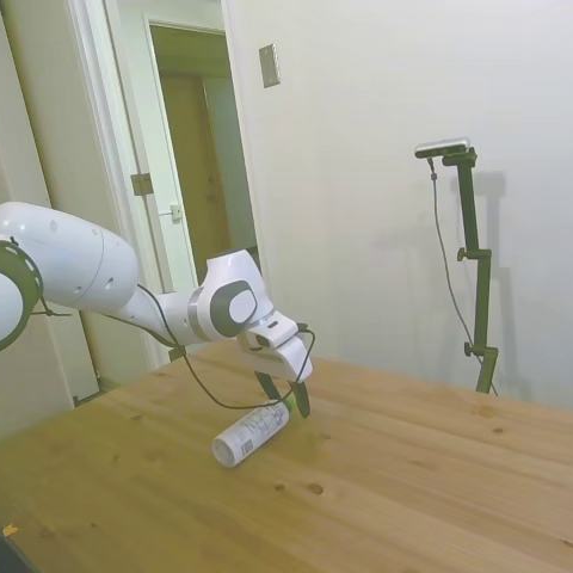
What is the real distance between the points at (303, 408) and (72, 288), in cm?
50.3
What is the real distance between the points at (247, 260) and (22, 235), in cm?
39.1
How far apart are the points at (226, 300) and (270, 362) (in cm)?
18.9
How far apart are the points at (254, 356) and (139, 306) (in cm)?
26.2
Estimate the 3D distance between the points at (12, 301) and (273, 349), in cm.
46.2
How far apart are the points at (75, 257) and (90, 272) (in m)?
0.025
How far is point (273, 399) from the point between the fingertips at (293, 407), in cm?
4.6
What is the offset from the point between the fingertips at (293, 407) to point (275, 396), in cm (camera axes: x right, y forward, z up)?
-3.7, 2.2, 1.6
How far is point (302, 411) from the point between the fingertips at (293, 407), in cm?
5.2
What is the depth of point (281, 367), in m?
0.852
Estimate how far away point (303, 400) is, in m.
0.888
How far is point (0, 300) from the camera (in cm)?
41.7
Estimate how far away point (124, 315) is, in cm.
72.0
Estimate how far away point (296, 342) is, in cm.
82.8
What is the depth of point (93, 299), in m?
0.569
